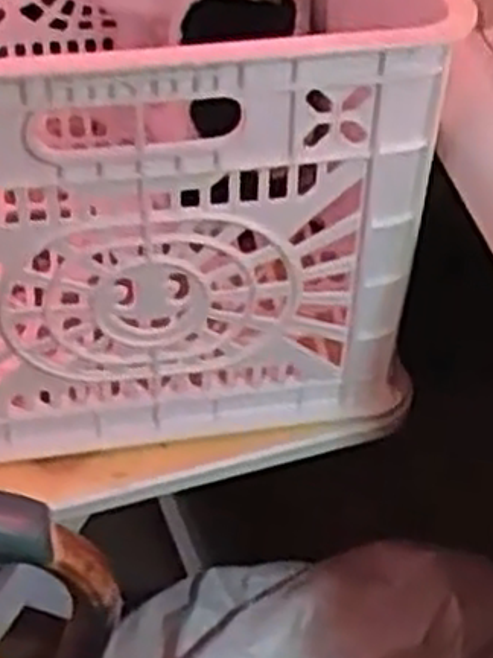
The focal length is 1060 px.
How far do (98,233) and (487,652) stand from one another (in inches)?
19.44

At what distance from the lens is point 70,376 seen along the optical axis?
0.652m

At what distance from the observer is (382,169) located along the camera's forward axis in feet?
1.903

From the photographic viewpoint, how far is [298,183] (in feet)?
1.880

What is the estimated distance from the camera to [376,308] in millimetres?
658

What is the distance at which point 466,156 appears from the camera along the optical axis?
57.3 cm

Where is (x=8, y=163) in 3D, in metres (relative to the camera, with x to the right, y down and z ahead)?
(-0.117, -0.081, 0.531)

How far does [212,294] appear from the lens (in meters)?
0.622

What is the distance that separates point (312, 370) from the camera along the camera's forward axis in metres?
0.683

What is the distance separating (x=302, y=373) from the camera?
0.682 metres

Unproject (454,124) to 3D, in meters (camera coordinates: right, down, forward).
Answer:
(0.112, -0.110, 0.584)

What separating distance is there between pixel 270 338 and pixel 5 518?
238 millimetres

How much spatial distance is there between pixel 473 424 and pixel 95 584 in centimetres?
76.0

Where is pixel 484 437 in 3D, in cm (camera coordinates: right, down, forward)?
(26.8, 12.4, 119.2)

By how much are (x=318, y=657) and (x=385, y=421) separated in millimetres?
205

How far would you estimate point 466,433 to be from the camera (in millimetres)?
1198

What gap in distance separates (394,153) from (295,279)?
0.096 meters
